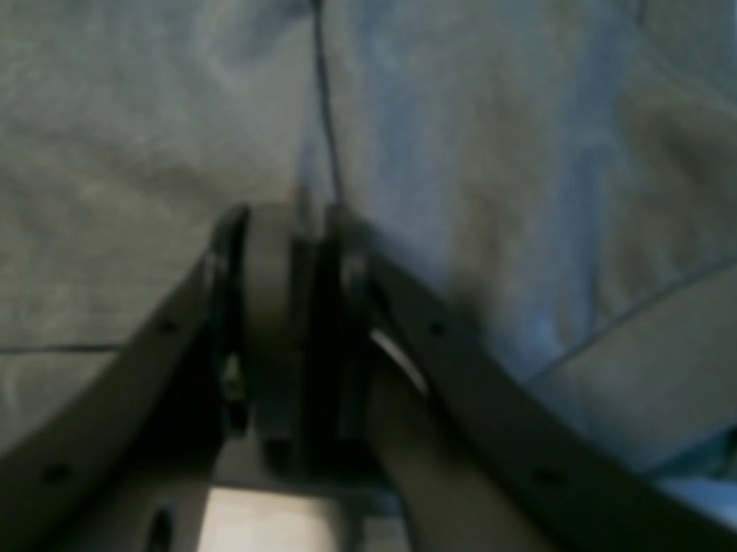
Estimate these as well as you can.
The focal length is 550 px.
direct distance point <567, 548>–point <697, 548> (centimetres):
1.1
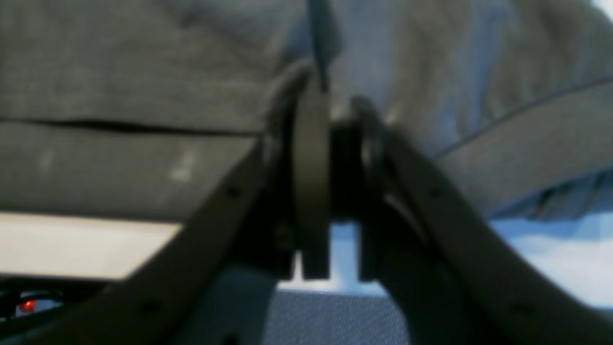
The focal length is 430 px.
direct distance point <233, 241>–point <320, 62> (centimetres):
7.4
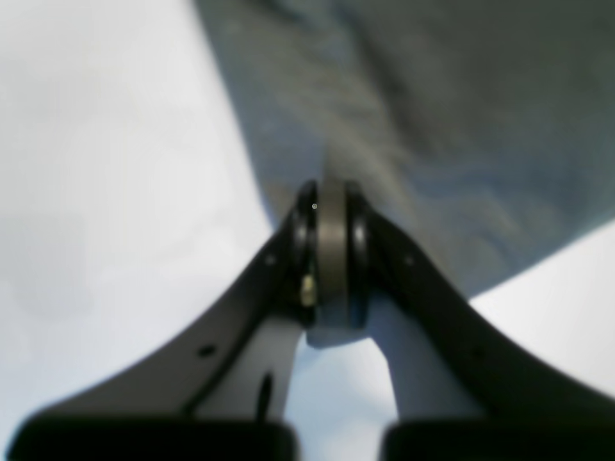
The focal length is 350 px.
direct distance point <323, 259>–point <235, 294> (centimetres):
2.6
